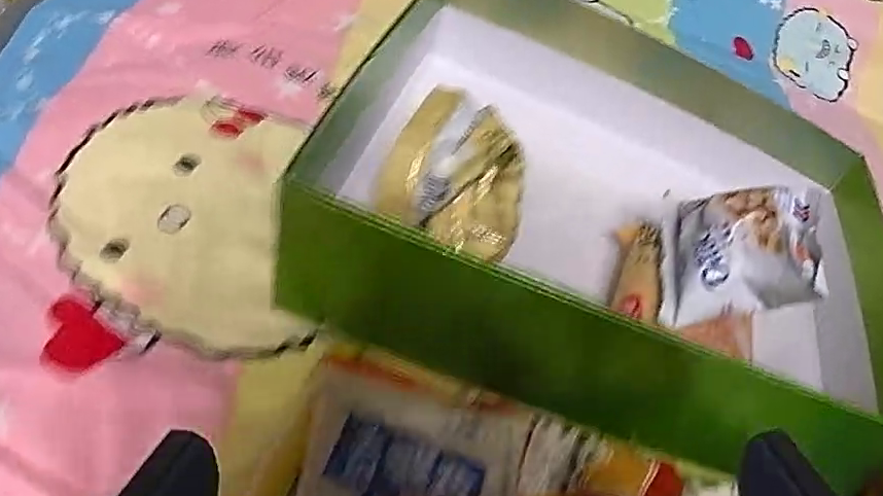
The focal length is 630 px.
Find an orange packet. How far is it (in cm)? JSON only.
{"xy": [639, 269], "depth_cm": 26.4}
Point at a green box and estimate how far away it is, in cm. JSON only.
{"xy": [567, 353], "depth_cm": 20.3}
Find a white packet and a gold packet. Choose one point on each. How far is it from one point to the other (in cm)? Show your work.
White packet: pixel (750, 244), depth ~ 23.9 cm
Gold packet: pixel (458, 177), depth ~ 24.8 cm
Gap across the image ~ 12.0 cm
Depth gap = 24.8 - 23.9 = 0.9 cm
Total distance = sqrt(gap across the image**2 + depth gap**2) = sqrt(12.0**2 + 0.9**2) = 12.0 cm
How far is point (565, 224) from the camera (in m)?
0.307
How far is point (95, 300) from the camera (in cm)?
19.1
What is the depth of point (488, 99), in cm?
35.0
